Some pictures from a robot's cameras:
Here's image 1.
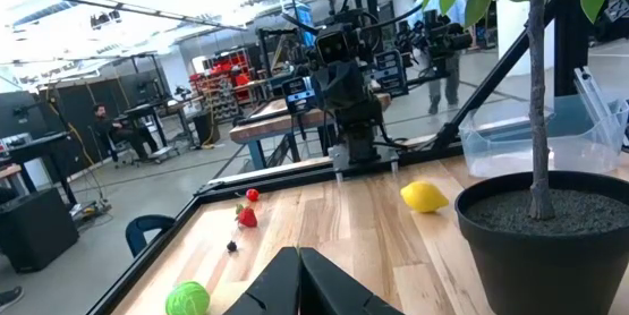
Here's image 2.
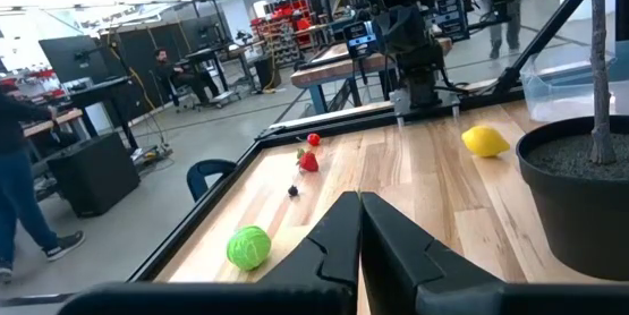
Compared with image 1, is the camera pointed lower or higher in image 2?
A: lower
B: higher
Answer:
A
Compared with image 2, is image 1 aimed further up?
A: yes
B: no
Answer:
A
